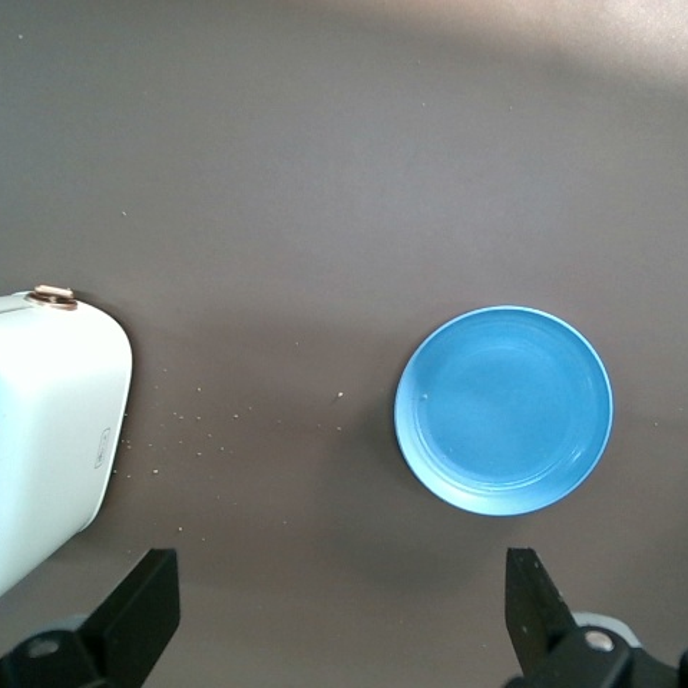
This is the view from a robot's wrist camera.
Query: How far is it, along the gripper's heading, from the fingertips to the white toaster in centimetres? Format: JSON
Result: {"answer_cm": 20.5}
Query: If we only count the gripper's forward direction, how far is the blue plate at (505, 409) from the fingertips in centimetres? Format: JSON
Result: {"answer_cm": 36.3}
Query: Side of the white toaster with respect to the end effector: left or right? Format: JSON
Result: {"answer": "left"}
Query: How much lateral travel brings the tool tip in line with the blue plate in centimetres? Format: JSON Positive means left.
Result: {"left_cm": -13.0}
